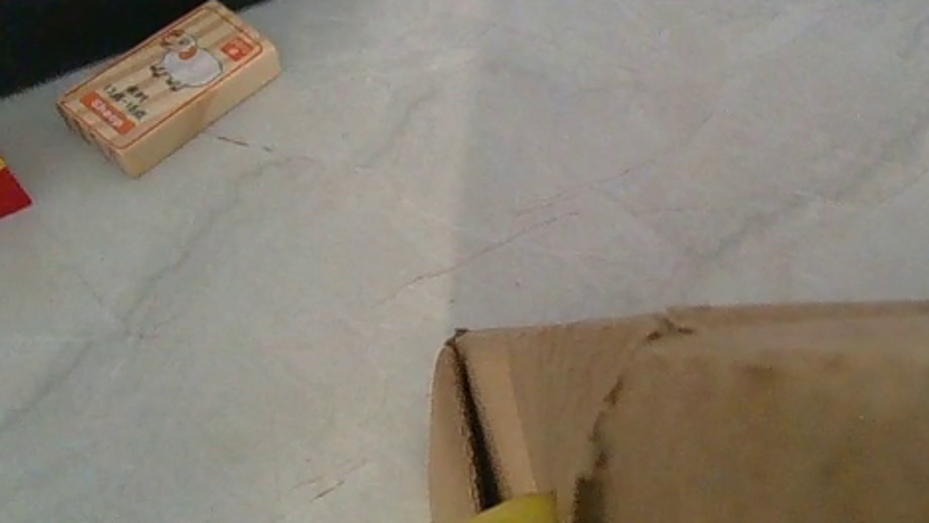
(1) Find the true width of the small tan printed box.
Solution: 32 millimeters.
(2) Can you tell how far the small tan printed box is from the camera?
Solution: 237 millimeters.
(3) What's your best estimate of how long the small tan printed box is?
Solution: 60 millimeters.
